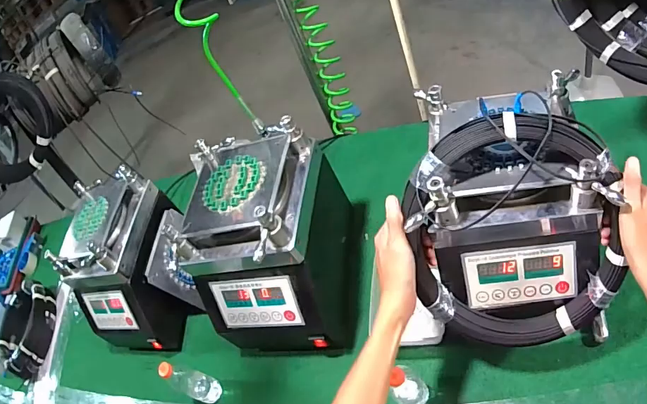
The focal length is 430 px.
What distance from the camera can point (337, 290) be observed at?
767 millimetres

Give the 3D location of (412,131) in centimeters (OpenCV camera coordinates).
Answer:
(20.0, -16.2, 97.4)

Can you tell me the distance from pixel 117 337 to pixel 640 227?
100.8 centimetres

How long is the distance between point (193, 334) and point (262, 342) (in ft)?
0.762

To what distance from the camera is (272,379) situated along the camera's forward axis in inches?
28.91

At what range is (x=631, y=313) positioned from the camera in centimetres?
53.4

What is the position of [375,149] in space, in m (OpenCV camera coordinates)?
(0.115, -0.118, 0.971)

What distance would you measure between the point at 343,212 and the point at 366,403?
45.9 cm

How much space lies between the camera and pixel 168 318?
0.847 meters

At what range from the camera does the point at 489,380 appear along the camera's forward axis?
58.5cm

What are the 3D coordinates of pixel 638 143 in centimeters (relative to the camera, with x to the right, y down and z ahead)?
(63.5, -13.7, 71.4)

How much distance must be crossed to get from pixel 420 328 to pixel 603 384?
302mm

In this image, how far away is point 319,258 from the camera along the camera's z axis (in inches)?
30.38

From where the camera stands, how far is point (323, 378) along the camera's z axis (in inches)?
27.39

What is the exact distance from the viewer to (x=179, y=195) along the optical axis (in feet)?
3.785

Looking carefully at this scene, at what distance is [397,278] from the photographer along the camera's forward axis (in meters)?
0.497
